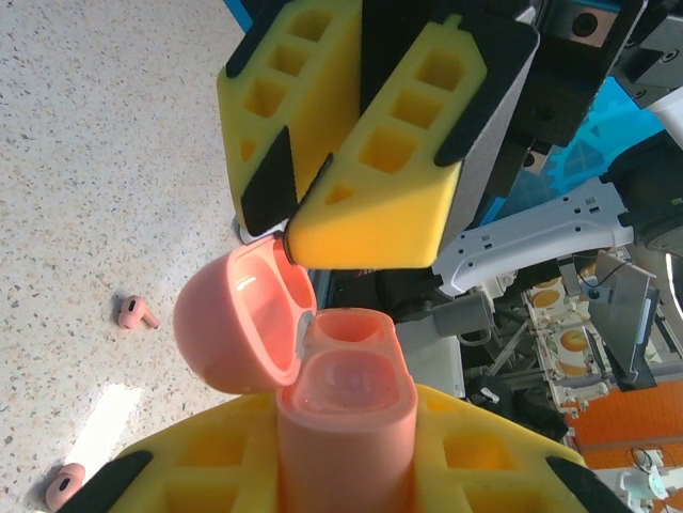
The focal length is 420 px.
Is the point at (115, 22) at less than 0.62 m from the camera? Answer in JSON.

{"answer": true}

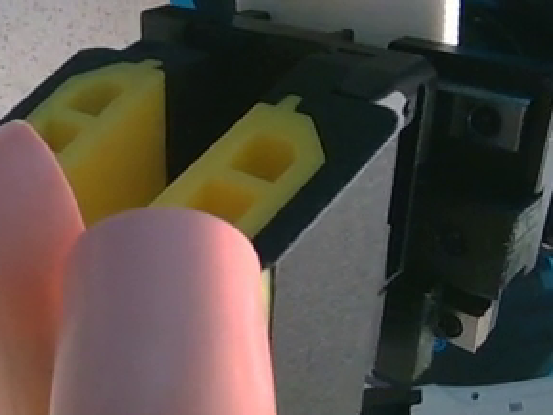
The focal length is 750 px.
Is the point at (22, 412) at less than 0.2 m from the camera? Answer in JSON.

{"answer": true}

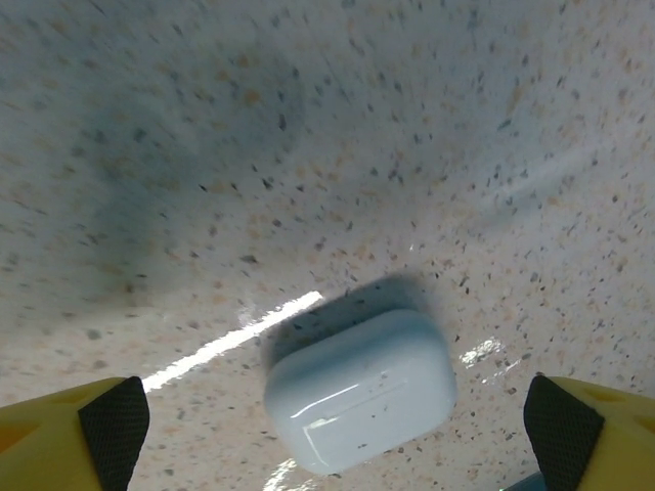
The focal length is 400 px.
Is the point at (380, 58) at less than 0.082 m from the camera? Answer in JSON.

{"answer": false}

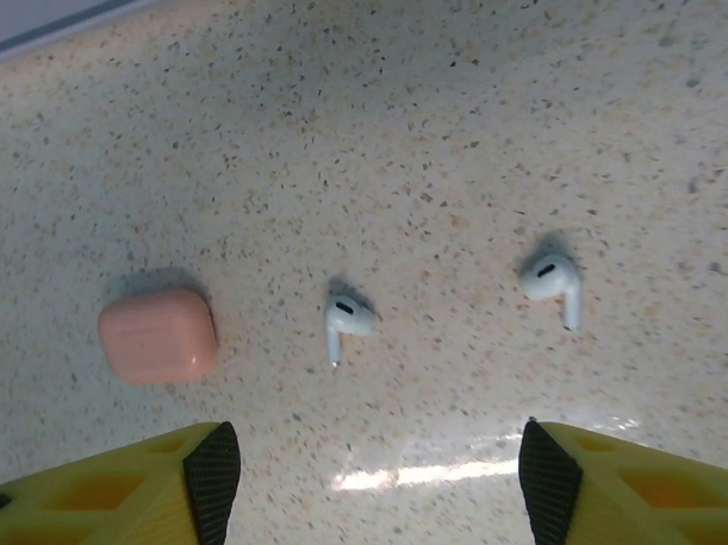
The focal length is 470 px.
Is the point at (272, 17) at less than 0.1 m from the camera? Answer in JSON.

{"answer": false}

